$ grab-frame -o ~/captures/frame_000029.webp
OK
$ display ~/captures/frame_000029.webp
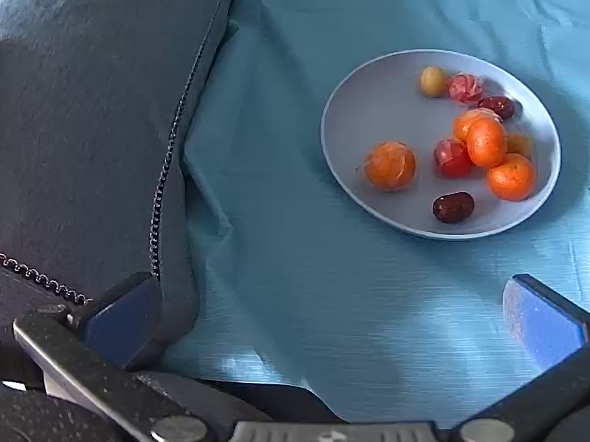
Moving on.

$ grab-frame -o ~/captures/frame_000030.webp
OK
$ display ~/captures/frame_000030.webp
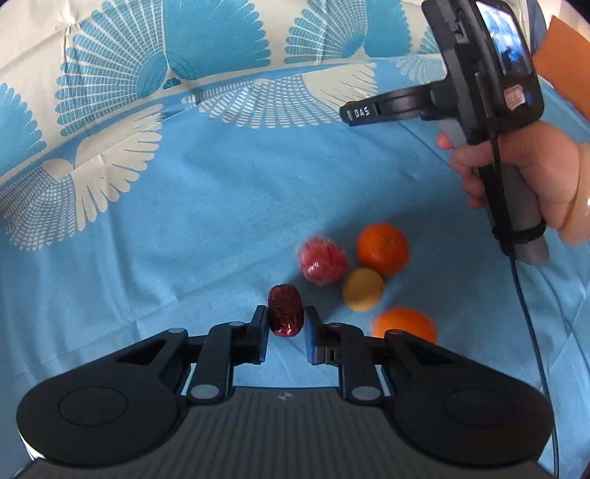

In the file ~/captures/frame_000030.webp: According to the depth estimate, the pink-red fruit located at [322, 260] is 17 centimeters from the camera.
